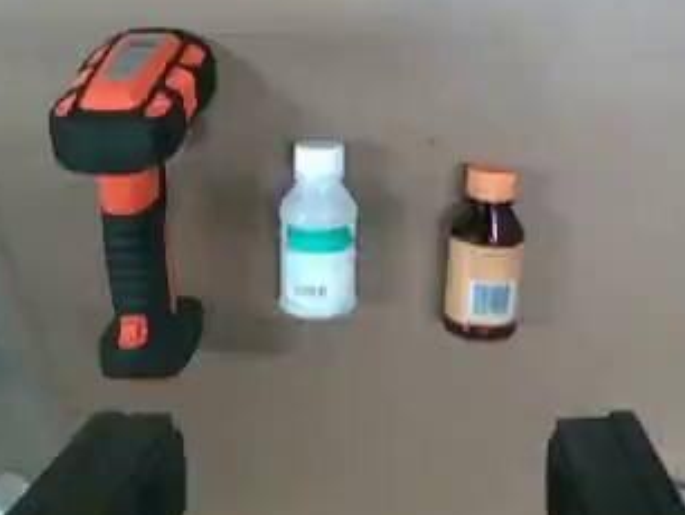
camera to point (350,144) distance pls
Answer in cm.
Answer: 52.1 cm
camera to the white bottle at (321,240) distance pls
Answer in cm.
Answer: 50.0 cm
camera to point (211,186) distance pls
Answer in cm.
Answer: 54.2 cm
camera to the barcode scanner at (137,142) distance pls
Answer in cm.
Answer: 43.9 cm
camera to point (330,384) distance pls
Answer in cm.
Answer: 57.4 cm
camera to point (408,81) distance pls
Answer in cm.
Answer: 50.4 cm
